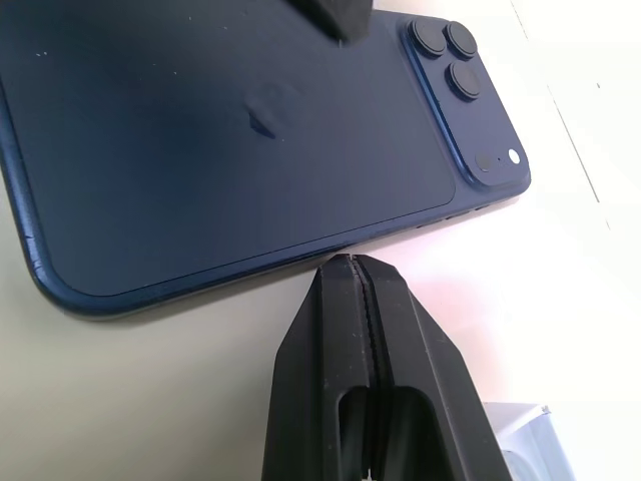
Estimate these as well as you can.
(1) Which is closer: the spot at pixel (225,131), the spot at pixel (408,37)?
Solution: The spot at pixel (225,131).
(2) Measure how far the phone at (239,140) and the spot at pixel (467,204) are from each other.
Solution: 0.078 meters.
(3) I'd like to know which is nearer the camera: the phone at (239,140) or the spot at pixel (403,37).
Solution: The phone at (239,140).
